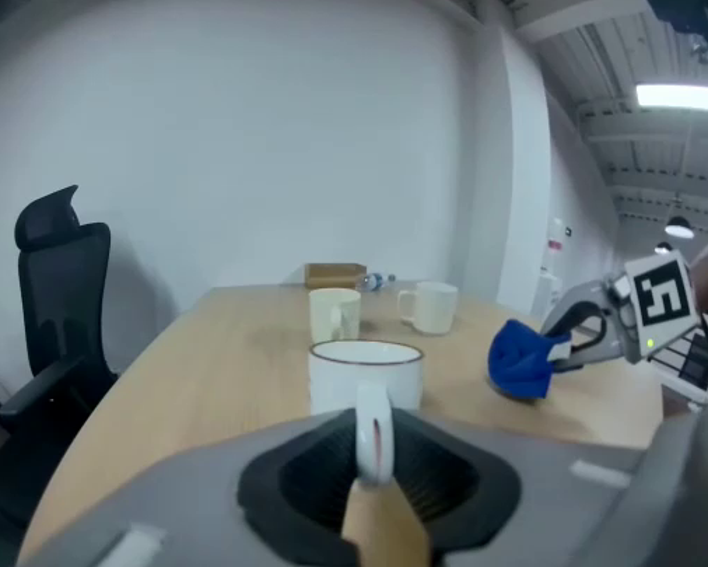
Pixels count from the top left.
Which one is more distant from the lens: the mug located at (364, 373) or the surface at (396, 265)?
surface at (396, 265)
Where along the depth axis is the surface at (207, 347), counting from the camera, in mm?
312
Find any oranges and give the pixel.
can't see any oranges
